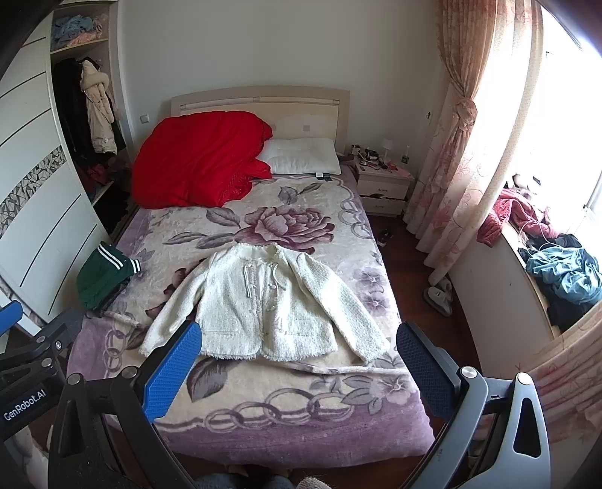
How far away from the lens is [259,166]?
4.129 ft

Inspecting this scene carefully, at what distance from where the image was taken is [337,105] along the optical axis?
130.7cm

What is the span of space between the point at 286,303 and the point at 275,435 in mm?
429

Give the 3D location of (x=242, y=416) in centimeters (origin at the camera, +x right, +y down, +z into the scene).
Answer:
(-15.6, 44.6, 51.5)

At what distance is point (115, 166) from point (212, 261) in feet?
5.16

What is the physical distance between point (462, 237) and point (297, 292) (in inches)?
37.61

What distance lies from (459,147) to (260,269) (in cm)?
118.9

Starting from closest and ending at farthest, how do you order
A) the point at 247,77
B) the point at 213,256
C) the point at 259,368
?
the point at 259,368, the point at 213,256, the point at 247,77

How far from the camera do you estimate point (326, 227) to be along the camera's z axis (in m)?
1.06

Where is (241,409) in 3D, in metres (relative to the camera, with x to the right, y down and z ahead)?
(-0.160, 0.429, 0.531)

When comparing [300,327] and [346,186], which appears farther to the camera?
[346,186]

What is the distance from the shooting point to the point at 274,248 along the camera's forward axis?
3.056ft

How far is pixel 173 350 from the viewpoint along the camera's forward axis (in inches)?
3.54

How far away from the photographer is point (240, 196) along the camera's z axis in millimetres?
1210

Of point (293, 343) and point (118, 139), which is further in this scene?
point (118, 139)

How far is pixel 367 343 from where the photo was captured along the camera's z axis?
685mm

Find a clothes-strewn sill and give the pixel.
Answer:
(557, 271)

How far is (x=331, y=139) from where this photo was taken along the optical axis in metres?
1.49
